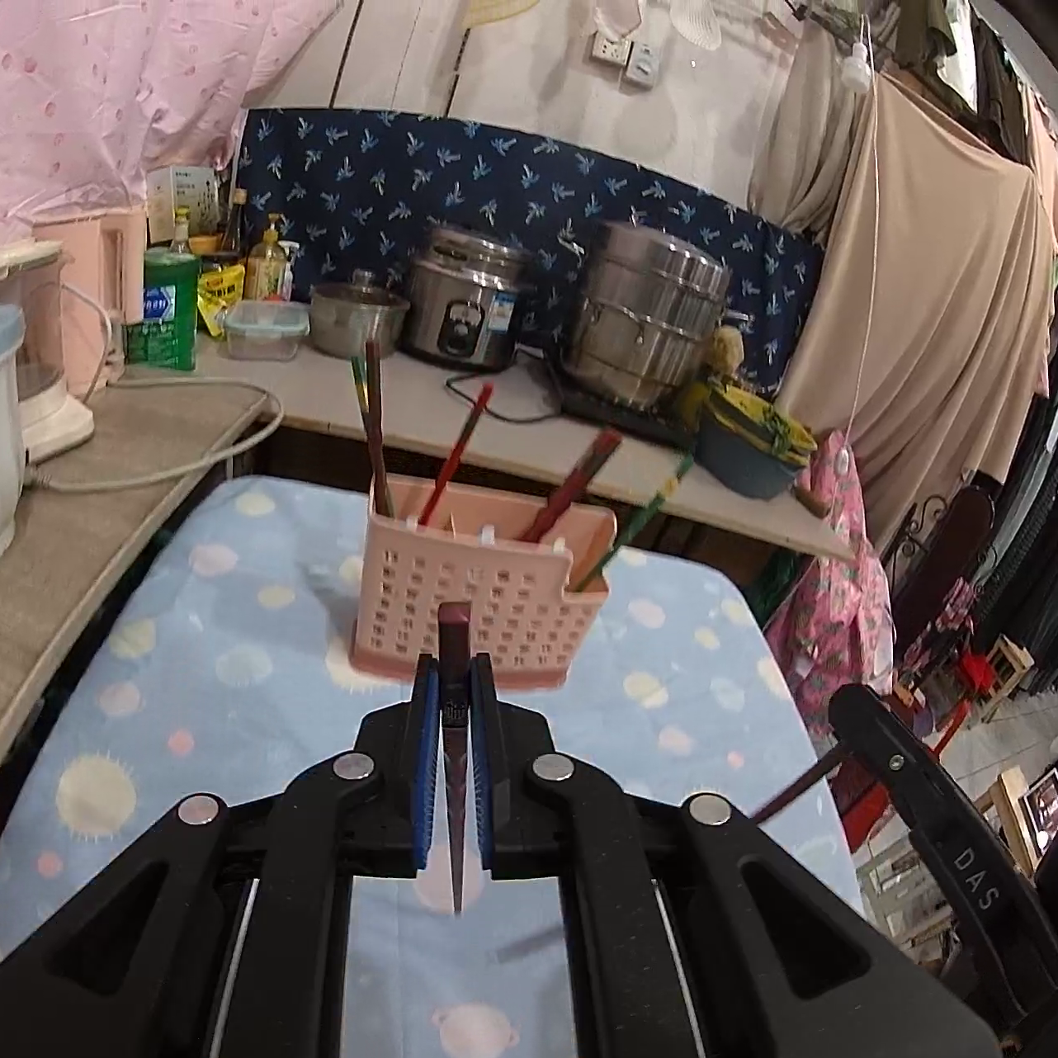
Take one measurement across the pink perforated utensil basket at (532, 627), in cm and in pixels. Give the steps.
True span ~ 17.6 cm
Edge pixels: (362, 572), (601, 604)
Apparent span = sqrt((601 - 362)**2 + (604 - 572)**2) = 241 px
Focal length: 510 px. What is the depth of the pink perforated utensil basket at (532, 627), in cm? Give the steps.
Distance = focal length * true span / apparent span = 510 * 17.6 / 241 = 37.2 cm
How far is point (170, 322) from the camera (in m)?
0.605
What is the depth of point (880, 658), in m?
0.837
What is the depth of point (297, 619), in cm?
41.9
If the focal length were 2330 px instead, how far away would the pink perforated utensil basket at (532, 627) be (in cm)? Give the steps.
Distance = focal length * true span / apparent span = 2330 * 17.6 / 241 = 170.2 cm
